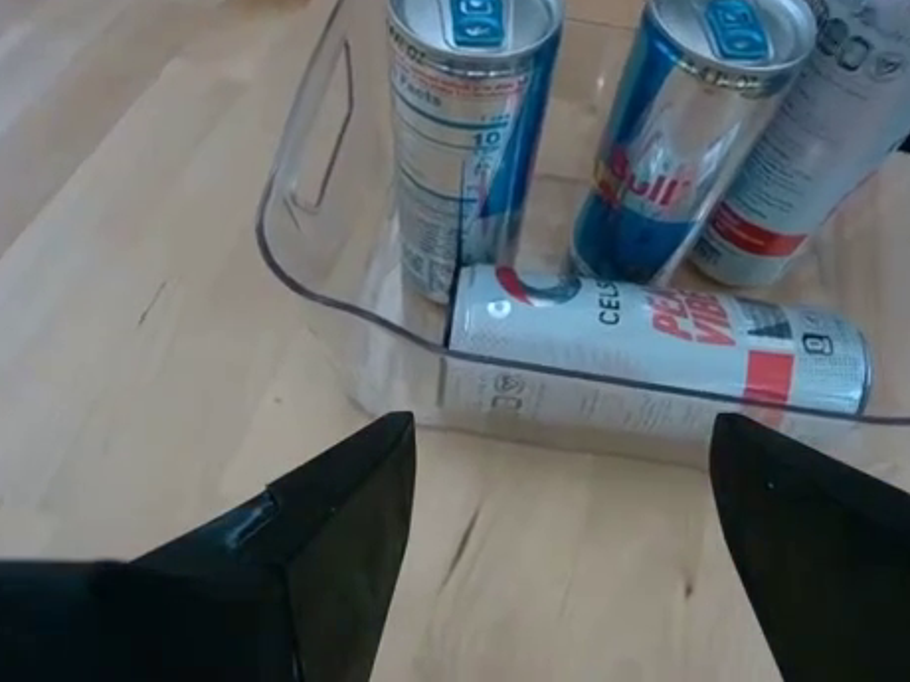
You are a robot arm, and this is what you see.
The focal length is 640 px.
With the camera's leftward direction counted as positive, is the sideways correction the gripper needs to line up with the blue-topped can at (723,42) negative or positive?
negative
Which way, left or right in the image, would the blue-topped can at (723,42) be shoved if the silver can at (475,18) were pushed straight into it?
right
